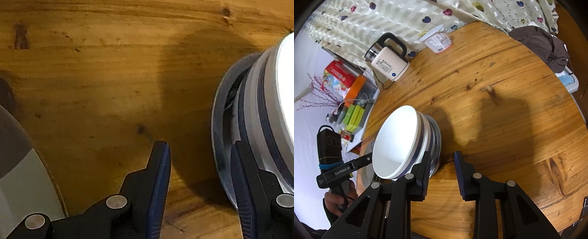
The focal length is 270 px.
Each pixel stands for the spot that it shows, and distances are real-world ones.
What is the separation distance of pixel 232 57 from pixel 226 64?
0.011 m

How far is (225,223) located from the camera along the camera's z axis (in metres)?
0.166

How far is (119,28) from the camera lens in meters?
0.183

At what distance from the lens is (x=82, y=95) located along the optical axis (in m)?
0.161

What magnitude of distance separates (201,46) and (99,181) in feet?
0.413

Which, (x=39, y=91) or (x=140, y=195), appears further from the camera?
(x=39, y=91)

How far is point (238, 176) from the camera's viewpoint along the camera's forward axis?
0.326 feet

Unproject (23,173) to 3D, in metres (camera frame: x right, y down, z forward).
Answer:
(-0.054, 0.024, 0.108)

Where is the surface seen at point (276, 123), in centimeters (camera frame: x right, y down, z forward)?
(5.5, 0.3, 10.9)

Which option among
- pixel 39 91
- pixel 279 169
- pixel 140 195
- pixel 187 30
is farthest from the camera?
pixel 187 30

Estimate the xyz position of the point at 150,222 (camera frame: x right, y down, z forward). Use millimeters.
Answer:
(0, 32, 81)

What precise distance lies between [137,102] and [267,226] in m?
0.117

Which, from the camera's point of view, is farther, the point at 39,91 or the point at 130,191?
the point at 39,91

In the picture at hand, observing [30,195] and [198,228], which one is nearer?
[30,195]

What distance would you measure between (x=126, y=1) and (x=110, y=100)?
0.081 m

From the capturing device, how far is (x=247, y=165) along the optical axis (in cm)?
9.8

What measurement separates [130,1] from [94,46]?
5.0 cm

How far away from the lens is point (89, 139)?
0.155m

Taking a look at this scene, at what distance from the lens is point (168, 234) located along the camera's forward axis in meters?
0.153

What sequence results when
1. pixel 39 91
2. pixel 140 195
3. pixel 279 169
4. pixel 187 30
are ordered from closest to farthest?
pixel 140 195 → pixel 279 169 → pixel 39 91 → pixel 187 30

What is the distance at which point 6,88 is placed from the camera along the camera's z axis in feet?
0.477

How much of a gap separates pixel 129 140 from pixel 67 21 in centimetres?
8.8

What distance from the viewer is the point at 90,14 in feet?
0.584
